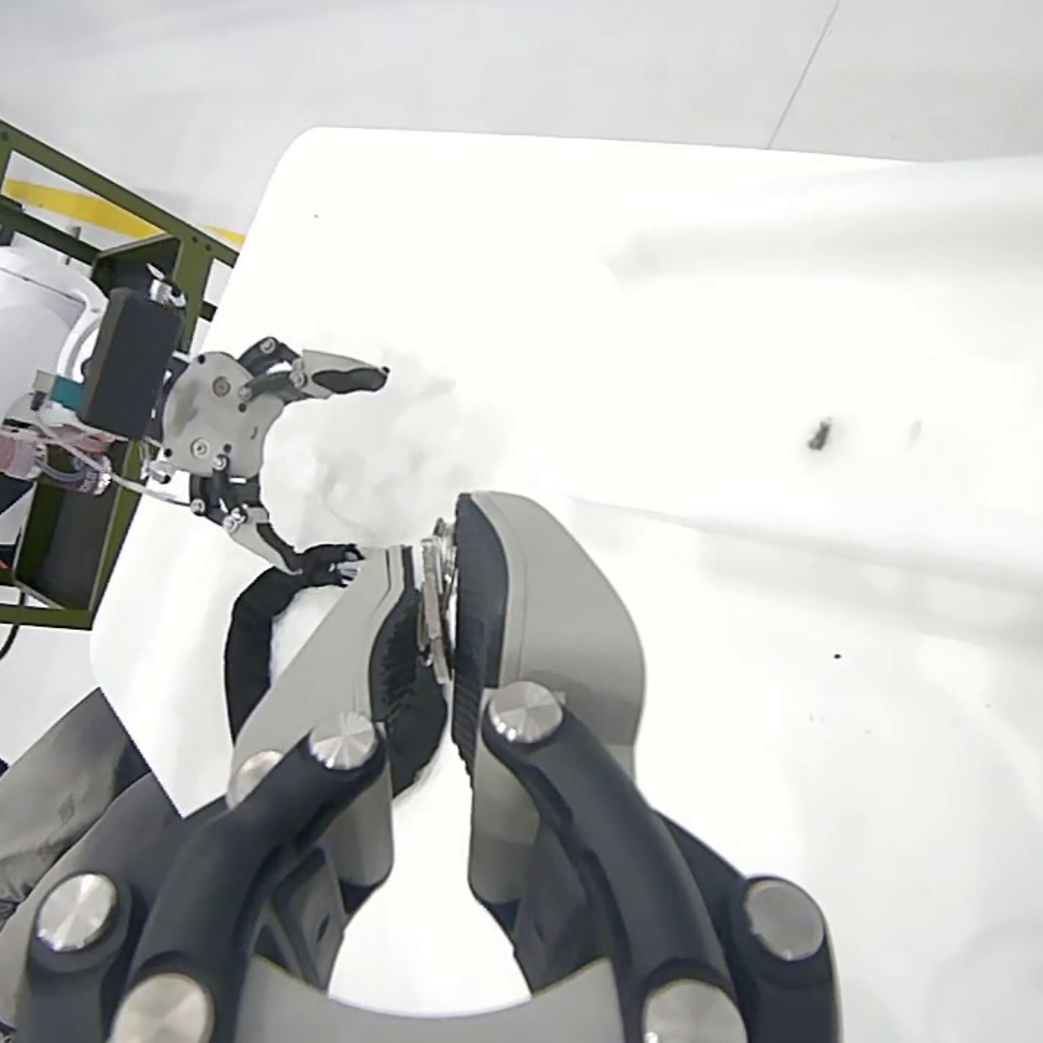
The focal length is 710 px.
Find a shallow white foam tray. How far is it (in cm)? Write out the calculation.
Location: (993, 334)
Edge pixels: (857, 557), (931, 164)
Span in pixels = √((931 - 857)² + (557 - 164)²) = 400 px
Actual span ≈ 16.4 cm
Distance from the camera = focal length · actual span / span in pixels = 710 · 16.4 / 400 = 29.1 cm
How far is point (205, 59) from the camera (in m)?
2.377
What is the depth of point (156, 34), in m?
2.707
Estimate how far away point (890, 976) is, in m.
0.272
